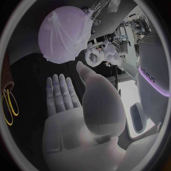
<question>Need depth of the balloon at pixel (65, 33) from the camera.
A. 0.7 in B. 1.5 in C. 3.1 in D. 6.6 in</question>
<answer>C</answer>
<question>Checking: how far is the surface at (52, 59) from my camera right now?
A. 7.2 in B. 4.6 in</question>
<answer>B</answer>
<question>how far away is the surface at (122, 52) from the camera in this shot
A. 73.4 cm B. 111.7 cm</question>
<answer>A</answer>
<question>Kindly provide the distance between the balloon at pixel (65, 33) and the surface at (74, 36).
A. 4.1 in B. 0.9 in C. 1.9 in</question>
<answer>B</answer>
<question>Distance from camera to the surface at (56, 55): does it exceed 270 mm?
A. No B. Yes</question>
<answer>A</answer>
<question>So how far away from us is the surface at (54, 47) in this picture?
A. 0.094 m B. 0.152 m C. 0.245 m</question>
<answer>A</answer>
